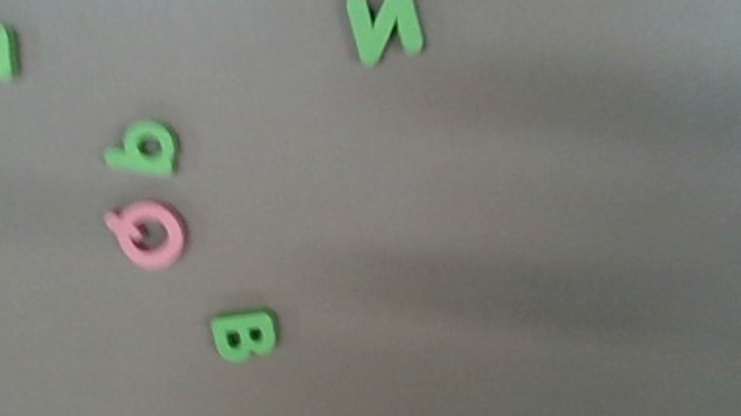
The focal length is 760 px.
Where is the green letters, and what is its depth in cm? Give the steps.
Location: (147, 147)
Edges: (138, 173), (147, 119)
Apparent span = √((147 − 138)² + (173 − 119)²) = 55 px
True span ≈ 2.6 cm
Distance from the camera = focal length × true span / apparent span = 760 × 2.6 / 55 = 35.9 cm
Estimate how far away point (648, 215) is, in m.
0.371
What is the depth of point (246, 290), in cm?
38.5
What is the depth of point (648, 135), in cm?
36.1
